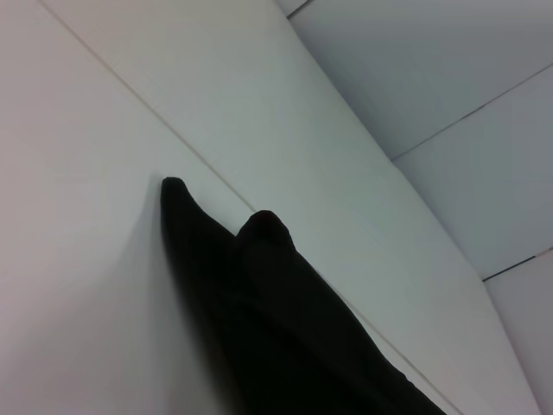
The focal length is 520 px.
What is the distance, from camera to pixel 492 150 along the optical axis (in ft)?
3.445

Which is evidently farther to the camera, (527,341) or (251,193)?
(527,341)

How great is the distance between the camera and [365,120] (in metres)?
1.010

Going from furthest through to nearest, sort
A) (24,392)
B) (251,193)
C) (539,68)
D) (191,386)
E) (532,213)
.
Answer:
1. (532,213)
2. (539,68)
3. (251,193)
4. (191,386)
5. (24,392)

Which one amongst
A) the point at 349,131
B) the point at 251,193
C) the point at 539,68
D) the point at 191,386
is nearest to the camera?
the point at 191,386

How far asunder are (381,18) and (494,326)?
60.8cm

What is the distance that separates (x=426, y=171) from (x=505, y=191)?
0.545ft

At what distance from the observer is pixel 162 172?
30.6 centimetres

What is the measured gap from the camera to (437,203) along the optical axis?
1118 mm

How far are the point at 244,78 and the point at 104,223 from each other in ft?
1.069

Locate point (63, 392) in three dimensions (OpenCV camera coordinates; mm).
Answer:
(-70, 61, 179)

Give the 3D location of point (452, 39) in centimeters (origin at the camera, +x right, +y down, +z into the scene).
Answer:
(31.5, -29.8, 92.3)

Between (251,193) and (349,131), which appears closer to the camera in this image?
(251,193)

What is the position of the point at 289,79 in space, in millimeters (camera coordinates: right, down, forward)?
(25, -172, 694)

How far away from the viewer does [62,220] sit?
22.0 centimetres

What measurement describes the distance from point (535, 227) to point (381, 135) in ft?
1.288

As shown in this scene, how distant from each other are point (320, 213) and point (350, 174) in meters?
0.202

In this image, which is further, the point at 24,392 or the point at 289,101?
the point at 289,101

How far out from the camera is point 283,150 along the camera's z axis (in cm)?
52.0

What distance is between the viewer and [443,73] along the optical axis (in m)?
0.961

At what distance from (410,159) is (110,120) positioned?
870mm

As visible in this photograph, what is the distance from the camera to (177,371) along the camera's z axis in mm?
232

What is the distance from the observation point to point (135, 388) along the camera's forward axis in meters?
0.207
